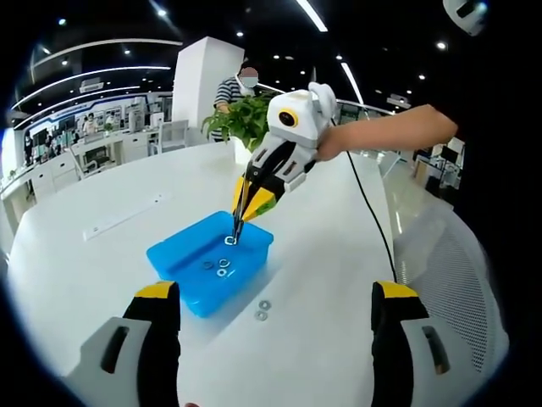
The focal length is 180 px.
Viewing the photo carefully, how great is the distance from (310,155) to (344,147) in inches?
3.27

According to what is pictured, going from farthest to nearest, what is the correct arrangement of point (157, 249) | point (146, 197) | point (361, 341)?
point (146, 197) > point (157, 249) > point (361, 341)

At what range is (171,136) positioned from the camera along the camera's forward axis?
209.9 centimetres

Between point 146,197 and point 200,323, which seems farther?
point 146,197

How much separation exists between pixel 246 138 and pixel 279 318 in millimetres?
605

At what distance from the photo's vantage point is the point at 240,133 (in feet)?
2.057

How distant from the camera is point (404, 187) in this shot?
352.6cm

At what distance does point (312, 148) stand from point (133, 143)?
101.05 inches

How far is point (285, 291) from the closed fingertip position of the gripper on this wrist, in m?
0.148

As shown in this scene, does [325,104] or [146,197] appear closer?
[325,104]

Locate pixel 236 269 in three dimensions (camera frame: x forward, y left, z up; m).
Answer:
(0.215, 0.048, -0.083)

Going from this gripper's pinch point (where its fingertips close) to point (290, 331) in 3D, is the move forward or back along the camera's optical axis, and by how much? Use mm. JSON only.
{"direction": "forward", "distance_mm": 69}

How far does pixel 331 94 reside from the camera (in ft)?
0.602

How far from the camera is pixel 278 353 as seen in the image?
0.510 feet

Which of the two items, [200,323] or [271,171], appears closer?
[200,323]

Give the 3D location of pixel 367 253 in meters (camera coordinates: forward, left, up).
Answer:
(0.332, -0.197, -0.106)

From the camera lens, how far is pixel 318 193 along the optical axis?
584 mm

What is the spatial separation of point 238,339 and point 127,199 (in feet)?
1.618

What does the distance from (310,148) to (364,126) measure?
0.116m

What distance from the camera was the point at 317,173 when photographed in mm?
799

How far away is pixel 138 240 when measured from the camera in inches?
11.02

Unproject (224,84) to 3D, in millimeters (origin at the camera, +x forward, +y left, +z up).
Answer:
(1302, 446, 1071)

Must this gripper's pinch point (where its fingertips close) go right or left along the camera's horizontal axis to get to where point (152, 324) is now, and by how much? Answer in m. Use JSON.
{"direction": "left", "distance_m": 0.055}

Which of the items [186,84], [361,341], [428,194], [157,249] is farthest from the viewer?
[428,194]

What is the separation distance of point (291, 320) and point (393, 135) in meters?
0.321

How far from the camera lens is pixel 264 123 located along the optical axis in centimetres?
58.5

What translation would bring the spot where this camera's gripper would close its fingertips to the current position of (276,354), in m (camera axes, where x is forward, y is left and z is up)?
(0.039, 0.001, -0.116)
